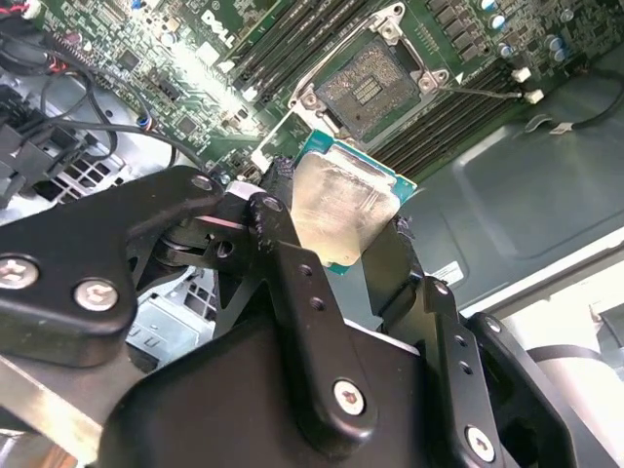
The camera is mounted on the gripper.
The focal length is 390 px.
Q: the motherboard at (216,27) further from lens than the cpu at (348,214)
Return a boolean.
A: True
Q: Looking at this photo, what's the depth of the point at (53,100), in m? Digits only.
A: 0.291
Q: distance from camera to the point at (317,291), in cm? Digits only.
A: 8.3
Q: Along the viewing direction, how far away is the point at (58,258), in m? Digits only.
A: 0.062
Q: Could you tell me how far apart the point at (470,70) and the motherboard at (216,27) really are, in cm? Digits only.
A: 18.0
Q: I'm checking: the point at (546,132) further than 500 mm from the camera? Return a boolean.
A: False
